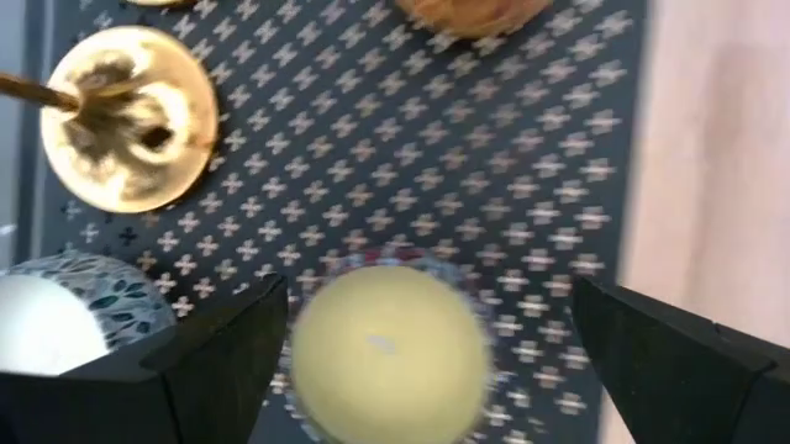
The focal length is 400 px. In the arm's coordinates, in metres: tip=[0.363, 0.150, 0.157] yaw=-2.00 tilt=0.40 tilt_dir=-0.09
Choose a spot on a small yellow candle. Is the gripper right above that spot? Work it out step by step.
Small yellow candle: pixel (385, 352)
Going straight down, the gripper lands at: (435, 295)
Offset right in the picture ≈ -0.014 m
Offset up in the picture ≈ -0.015 m
Picture right, in the arm's axes = (cos(yaw), sin(yaw)) = (cos(-2.00), sin(-2.00)) = (-0.416, -0.909)
Picture up, in the arm's axes = (-sin(yaw), cos(yaw)) = (0.909, -0.416)
Move = offset right * picture right + offset up * picture up = -0.014 * (-0.416, -0.909) + (-0.015) * (0.909, -0.416) = (-0.008, 0.019) m
New position = tip + move = (0.363, 0.150) + (-0.008, 0.019) = (0.355, 0.169) m
Distance to move = sqrt((-0.008)^2 + 0.019^2) = 0.021 m
Lined up (within 0.02 m)? 0.021 >= 0.02, so no
